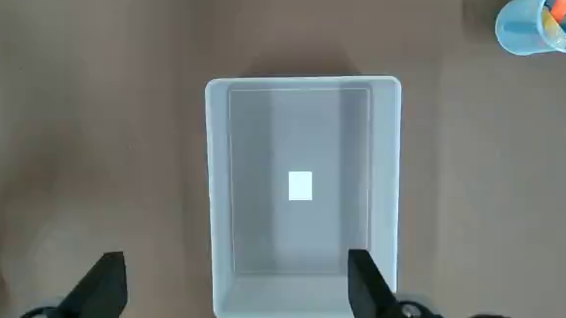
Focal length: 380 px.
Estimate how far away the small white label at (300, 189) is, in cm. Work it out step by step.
Real size ~ 4.6 cm
Endpoints: (300, 171), (300, 200)
Apparent size = 200 - 171 = 29 px
Distance = focal length * real size / apparent size = 380 * 4.6 / 29 = 60.3 cm
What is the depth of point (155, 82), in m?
0.575
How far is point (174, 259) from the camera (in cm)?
60.2
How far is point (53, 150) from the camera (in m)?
0.595
